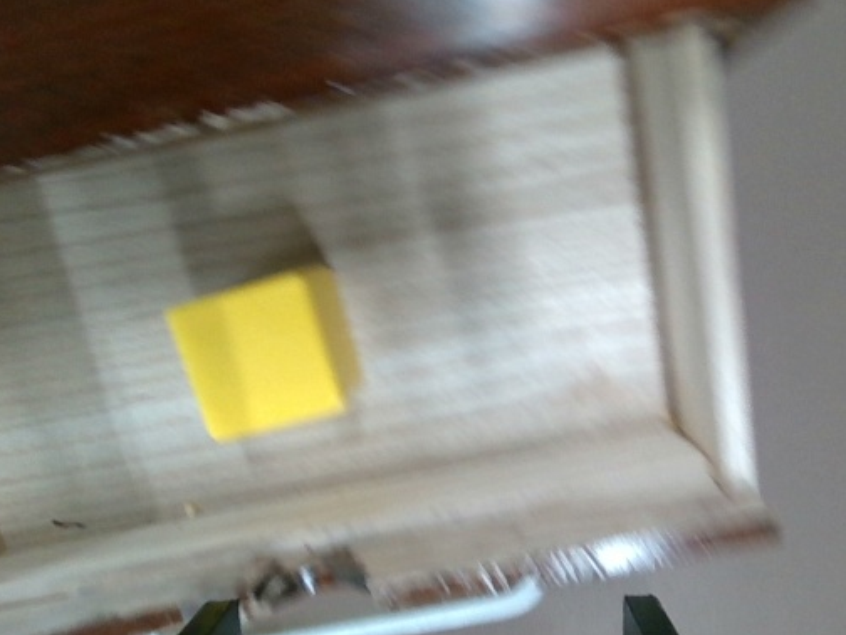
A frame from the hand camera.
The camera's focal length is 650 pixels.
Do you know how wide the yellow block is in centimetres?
6.0 cm
